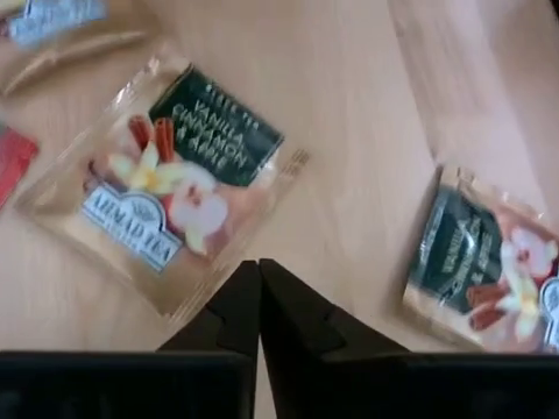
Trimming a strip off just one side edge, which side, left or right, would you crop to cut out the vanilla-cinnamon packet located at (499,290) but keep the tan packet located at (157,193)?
Right.
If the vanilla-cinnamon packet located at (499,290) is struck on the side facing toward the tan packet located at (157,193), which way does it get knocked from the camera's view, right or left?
Right.
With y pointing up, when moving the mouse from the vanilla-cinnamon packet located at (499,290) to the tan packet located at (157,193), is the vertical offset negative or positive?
Positive.
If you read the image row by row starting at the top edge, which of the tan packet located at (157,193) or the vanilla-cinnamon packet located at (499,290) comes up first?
The tan packet.
